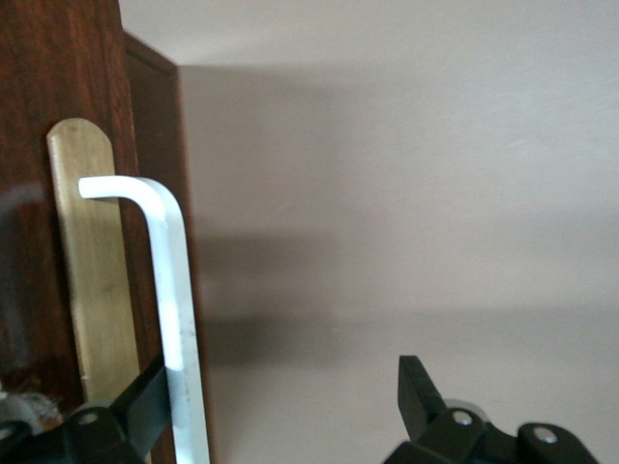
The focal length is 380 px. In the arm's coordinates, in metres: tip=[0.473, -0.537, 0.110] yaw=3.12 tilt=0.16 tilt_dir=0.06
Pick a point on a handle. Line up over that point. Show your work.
Handle: pixel (156, 200)
Going straight down, the gripper lands at: (324, 302)
Gap right in the picture ≈ -0.035 m
Gap up in the picture ≈ 0.078 m
Picture right, in the arm's axes = (cos(yaw), sin(yaw)) = (cos(3.12), sin(3.12)) = (-1.000, 0.022)
Picture up, in the arm's axes = (-sin(yaw), cos(yaw)) = (-0.022, -1.000)
Move = gap right × picture right + gap up × picture up = -0.035 × (-1.000, 0.022) + 0.078 × (-0.022, -1.000) = (0.033, -0.079) m
New position = tip + move = (0.473, -0.537) + (0.033, -0.079) = (0.506, -0.616) m
Length of the move = √(0.033² + (-0.079)²) = 0.086 m
Already lined up (within 0.02 m)? 0.086 ≥ 0.02, so no
